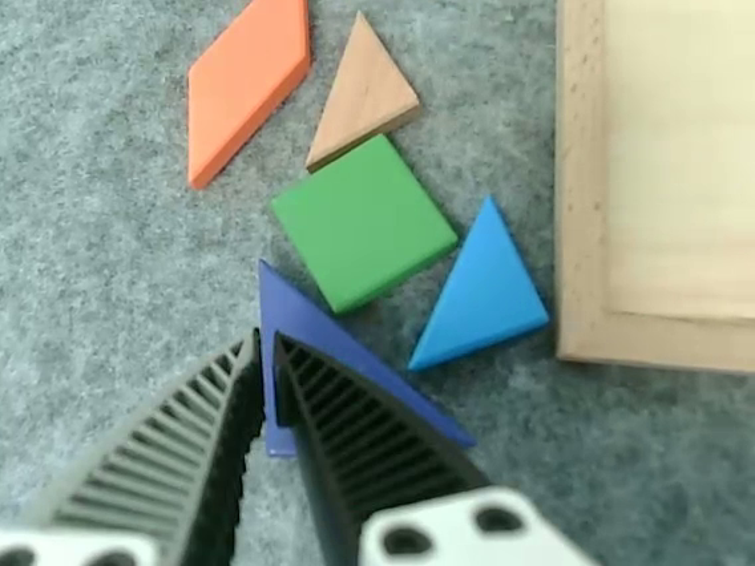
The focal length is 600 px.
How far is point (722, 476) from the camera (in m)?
0.136
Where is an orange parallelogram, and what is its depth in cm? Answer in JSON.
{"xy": [246, 67], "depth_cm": 17.2}
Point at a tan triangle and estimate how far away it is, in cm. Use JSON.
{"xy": [362, 94], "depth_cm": 16.2}
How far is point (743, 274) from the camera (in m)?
0.136
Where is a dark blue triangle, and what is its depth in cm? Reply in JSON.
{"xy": [318, 328], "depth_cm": 13.7}
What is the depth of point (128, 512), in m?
0.080
